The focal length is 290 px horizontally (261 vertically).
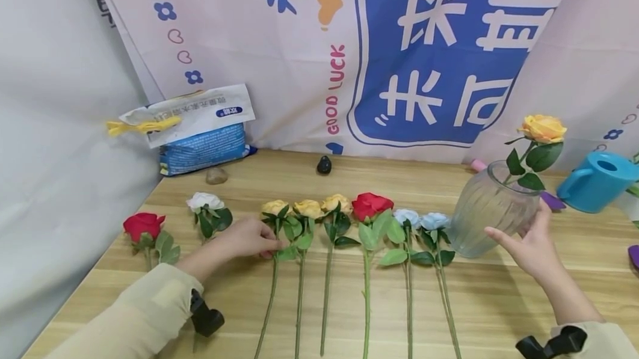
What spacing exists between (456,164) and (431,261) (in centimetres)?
32.7

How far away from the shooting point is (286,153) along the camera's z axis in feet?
2.345

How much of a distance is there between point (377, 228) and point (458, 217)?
13.5 cm

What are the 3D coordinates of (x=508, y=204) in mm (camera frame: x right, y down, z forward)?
(266, 39, 386)

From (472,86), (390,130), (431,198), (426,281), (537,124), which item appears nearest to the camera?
(537,124)

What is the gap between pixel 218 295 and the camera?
1.490 ft

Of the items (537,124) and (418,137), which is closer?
(537,124)

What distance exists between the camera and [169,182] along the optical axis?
62.8 cm

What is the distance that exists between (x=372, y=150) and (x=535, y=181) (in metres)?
0.376

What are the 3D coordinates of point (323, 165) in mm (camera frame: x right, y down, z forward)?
(10, -34, 648)

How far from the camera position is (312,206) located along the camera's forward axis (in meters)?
0.530

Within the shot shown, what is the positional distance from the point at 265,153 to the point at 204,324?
0.428 metres

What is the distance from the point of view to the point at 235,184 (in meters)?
0.619

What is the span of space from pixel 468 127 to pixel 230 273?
21.92 inches

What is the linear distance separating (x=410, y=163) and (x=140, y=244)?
57.1 cm

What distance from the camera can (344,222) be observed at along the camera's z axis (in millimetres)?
540

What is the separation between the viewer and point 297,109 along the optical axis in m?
0.606

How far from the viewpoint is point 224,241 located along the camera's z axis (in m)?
0.407

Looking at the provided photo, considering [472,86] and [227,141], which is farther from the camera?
[227,141]

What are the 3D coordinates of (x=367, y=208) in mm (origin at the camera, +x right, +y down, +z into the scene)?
(88, 58, 526)

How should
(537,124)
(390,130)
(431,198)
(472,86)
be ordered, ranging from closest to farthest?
(537,124), (472,86), (431,198), (390,130)

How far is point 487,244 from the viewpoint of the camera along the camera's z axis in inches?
17.53

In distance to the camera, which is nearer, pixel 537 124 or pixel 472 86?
pixel 537 124
